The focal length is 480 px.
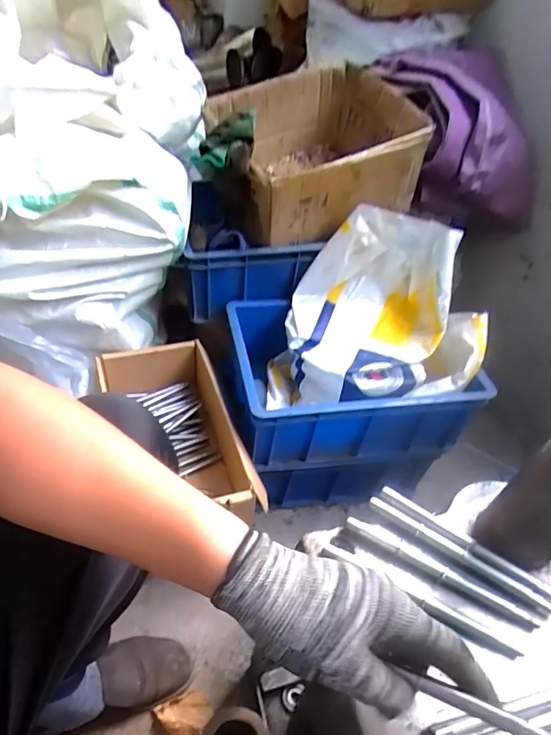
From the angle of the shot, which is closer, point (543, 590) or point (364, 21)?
point (543, 590)

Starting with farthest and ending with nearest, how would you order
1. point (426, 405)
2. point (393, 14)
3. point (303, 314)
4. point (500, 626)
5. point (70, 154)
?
1. point (393, 14)
2. point (303, 314)
3. point (426, 405)
4. point (70, 154)
5. point (500, 626)

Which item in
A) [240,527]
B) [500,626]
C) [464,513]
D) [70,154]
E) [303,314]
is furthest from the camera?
[303,314]

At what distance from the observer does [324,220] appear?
908 millimetres

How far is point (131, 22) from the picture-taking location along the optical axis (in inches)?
33.99

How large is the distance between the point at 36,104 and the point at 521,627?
83.0 cm

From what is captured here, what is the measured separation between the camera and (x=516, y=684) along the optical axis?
13.53 inches

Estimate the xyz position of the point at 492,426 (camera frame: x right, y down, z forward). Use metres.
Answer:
(0.482, 0.150, 1.166)

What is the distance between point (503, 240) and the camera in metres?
1.18

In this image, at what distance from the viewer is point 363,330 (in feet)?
2.90

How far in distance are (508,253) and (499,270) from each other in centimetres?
3.6

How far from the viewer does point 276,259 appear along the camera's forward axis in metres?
0.89

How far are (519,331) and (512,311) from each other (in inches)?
1.86

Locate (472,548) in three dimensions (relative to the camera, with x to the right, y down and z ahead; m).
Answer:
(0.167, 0.159, 0.417)

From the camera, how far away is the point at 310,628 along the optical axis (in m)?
0.26

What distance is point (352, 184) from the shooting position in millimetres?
843

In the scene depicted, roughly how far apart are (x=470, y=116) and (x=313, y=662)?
977 millimetres

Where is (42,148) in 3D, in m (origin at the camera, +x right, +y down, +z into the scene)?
(-0.330, -0.294, 0.705)

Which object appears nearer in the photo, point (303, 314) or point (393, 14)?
point (303, 314)

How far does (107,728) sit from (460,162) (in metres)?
1.11

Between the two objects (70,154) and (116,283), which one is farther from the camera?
(116,283)

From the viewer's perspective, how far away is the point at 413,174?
0.93 meters

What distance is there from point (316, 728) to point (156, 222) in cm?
80.4
